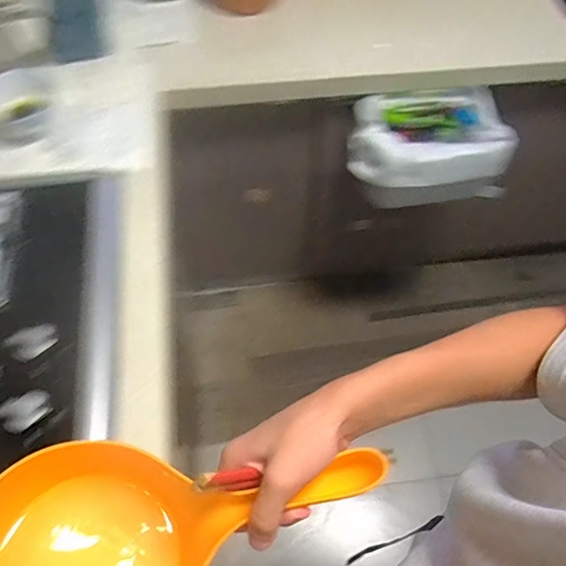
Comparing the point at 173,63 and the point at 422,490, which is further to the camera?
the point at 422,490

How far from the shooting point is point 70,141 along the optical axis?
34.26 inches

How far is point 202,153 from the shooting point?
155.6 cm

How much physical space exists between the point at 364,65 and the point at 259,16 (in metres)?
0.428

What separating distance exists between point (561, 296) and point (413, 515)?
88.7 centimetres

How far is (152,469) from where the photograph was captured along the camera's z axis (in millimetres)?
359

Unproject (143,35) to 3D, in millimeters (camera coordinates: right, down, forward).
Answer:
(-275, -485, 1047)

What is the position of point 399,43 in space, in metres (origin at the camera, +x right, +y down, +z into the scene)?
(0.307, -0.628, 1.389)

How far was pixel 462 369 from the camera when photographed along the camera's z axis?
0.367m

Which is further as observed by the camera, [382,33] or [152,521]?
[382,33]

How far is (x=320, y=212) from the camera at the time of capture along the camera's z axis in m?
1.560

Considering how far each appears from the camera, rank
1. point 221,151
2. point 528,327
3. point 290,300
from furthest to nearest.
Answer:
point 290,300
point 221,151
point 528,327

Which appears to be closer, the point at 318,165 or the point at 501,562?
the point at 501,562

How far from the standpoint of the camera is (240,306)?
5.468ft

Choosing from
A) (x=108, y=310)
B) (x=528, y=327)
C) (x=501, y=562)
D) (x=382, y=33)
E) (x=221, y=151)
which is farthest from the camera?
(x=221, y=151)

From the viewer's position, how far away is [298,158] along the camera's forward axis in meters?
1.409

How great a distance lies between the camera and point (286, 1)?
113.4 centimetres

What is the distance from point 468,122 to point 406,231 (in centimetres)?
54.5

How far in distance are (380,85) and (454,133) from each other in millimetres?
195

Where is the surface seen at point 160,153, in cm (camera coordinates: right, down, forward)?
(-21.7, -22.7, 92.4)

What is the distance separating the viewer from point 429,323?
167.2cm

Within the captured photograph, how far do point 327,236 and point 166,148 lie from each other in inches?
31.17

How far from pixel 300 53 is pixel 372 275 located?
80.4cm
